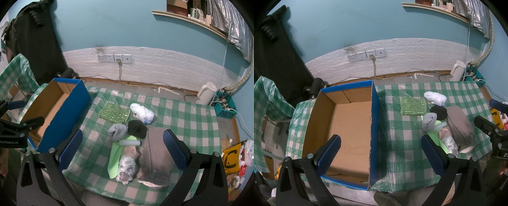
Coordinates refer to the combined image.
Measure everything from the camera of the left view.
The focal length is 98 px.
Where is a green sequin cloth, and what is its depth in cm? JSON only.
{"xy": [114, 114], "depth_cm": 35.4}
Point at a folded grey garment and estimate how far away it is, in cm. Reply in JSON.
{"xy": [156, 152], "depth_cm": 25.8}
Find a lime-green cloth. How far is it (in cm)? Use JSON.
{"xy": [116, 156], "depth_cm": 26.5}
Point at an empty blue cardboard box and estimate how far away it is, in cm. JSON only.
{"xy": [68, 114], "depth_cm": 30.3}
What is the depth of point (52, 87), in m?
0.408
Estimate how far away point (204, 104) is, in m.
0.684
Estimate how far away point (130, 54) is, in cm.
78.0
